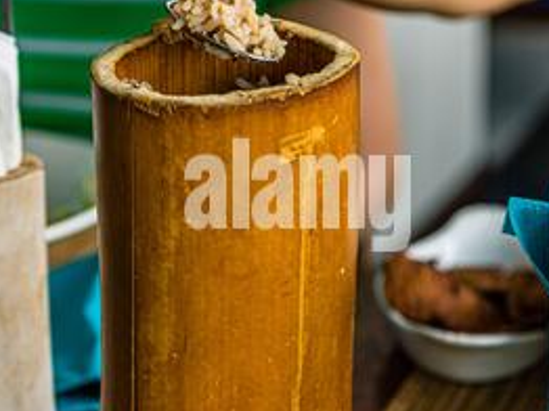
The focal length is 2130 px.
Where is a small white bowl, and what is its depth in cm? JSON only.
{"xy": [455, 347], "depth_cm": 123.1}
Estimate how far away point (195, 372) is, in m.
0.975
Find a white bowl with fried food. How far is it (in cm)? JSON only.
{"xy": [466, 300], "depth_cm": 126.1}
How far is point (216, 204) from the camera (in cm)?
94.5
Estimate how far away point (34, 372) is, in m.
1.096
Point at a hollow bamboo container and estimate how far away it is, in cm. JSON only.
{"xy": [218, 330], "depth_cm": 96.8}
